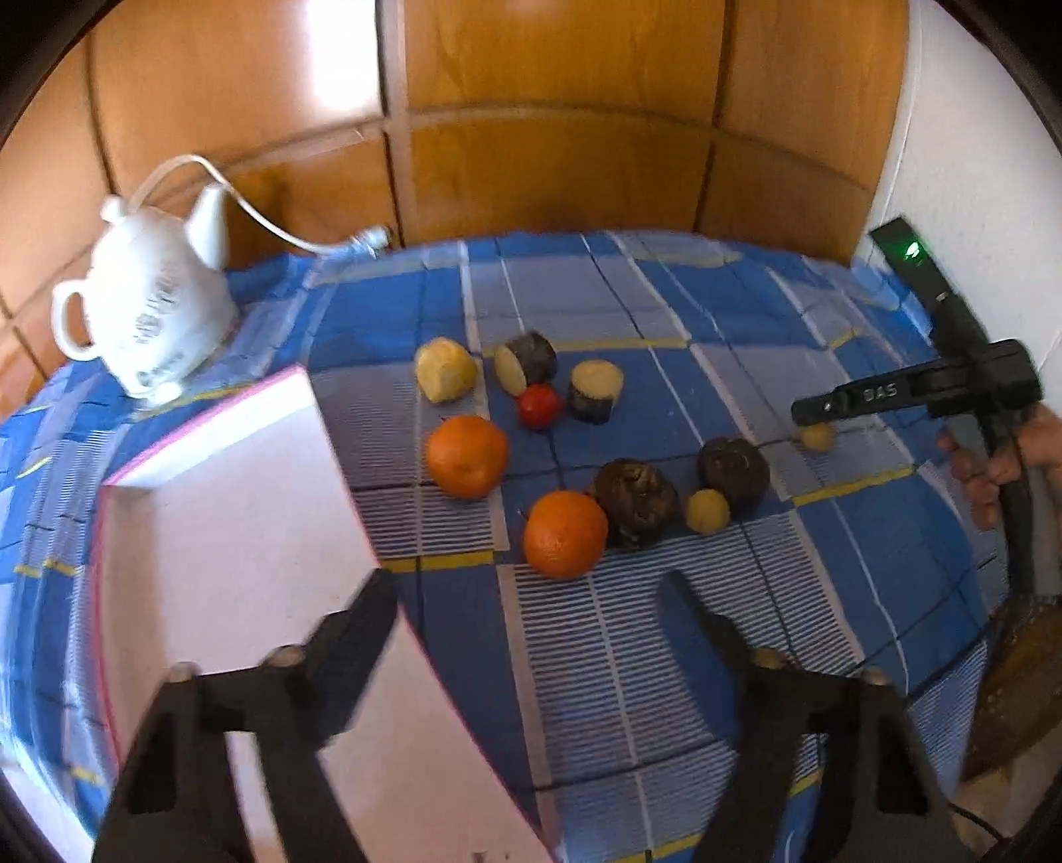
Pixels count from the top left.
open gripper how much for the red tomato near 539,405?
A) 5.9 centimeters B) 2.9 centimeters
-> B
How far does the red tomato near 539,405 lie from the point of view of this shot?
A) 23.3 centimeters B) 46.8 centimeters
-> A
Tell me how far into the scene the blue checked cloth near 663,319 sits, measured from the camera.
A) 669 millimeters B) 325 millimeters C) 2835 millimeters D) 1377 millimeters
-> B
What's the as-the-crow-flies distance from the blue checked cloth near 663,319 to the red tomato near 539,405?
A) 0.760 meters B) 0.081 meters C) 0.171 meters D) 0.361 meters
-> C
